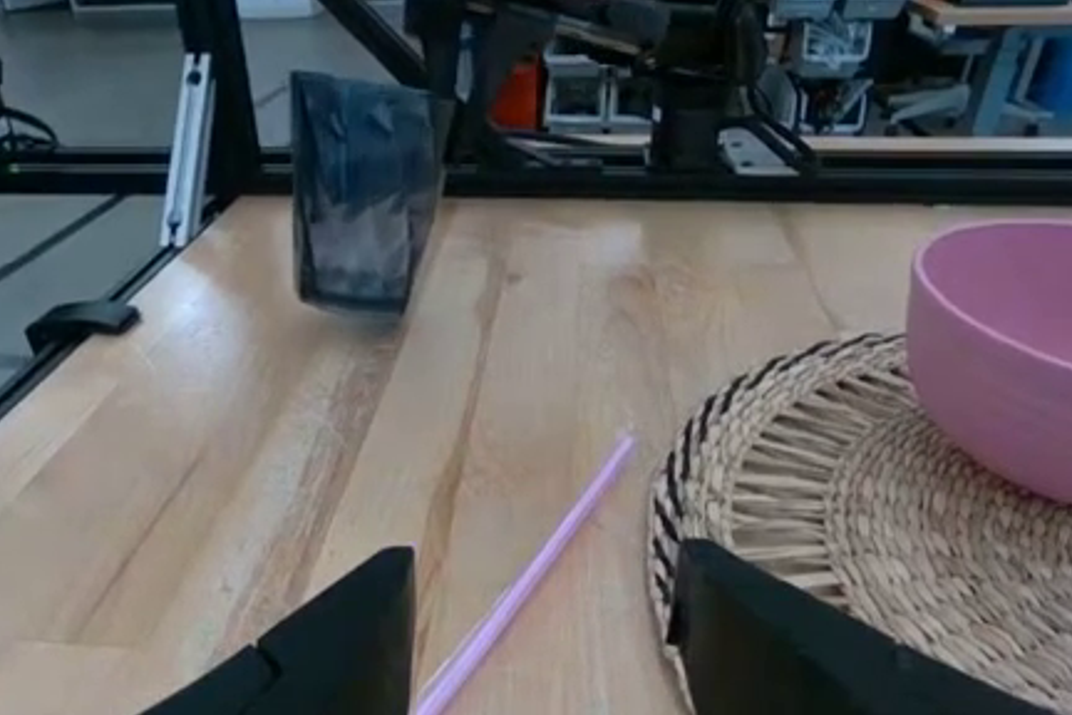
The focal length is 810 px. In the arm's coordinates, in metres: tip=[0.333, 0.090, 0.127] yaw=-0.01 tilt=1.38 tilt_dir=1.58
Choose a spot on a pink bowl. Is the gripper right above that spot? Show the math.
Pink bowl: at (1070, 316)
Going straight down, the gripper lands: below the picture
Gap right in the picture ≈ 0.255 m
Gap up in the picture ≈ 0.249 m
Picture right, in the arm's axes = (cos(yaw), sin(yaw)) = (cos(-0.01), sin(-0.01)) = (1.000, -0.010)
Picture up, in the arm's axes = (-sin(yaw), cos(yaw)) = (0.010, 1.000)
Move = gap right × picture right + gap up × picture up = 0.255 × (1.000, -0.010) + 0.249 × (0.010, 1.000) = (0.257, 0.246) m
Goal = tip + move = (0.333, 0.090) + (0.257, 0.246) = (0.590, 0.336) m
Length of the move = √(0.257² + 0.246²) = 0.356 m
Lined up (within 0.02 m)? 0.356 ≥ 0.02, so no
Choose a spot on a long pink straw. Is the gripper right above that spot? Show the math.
Long pink straw: at (482, 639)
Going straight down, the gripper lands: below the picture
Gap right in the picture ≈ -0.012 m
Gap up in the picture ≈ 0.109 m
Picture right, in the arm's axes = (cos(yaw), sin(yaw)) = (cos(-0.01), sin(-0.01)) = (1.000, -0.010)
Picture up, in the arm's axes = (-sin(yaw), cos(yaw)) = (0.010, 1.000)
Move = gap right × picture right + gap up × picture up = -0.012 × (1.000, -0.010) + 0.109 × (0.010, 1.000) = (-0.011, 0.109) m
Goal = tip + move = (0.333, 0.090) + (-0.011, 0.109) = (0.322, 0.199) m
Length of the move = √((-0.011)² + 0.109²) = 0.110 m
Lined up (within 0.02 m)? 0.110 ≥ 0.02, so no
